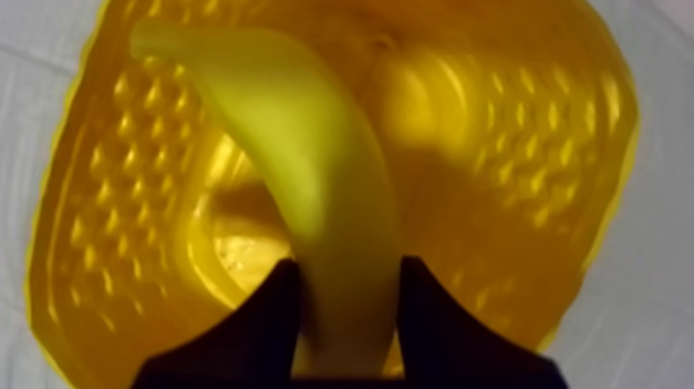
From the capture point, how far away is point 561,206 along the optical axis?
15.5cm

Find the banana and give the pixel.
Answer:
(313, 172)

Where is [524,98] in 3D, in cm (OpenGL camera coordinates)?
(7.8, 4.3, -17.5)

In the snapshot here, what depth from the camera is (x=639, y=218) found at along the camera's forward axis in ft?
0.79

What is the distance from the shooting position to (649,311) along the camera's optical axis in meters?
0.25

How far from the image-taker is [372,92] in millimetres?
211

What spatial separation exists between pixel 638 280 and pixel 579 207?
0.534 feet

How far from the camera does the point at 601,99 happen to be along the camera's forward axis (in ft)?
0.44

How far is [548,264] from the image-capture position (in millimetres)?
150

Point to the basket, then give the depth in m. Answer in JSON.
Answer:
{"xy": [514, 150], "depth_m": 0.185}

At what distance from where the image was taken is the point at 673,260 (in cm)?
24.7

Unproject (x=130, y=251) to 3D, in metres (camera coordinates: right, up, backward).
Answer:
(-0.100, -0.026, -0.180)

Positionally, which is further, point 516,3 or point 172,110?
point 172,110

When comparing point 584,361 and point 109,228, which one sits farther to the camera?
point 584,361

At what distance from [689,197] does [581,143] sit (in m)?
0.18

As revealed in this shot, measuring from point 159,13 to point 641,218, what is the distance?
296mm

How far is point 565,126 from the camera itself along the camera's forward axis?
0.15 m

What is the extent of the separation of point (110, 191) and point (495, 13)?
16.8 centimetres
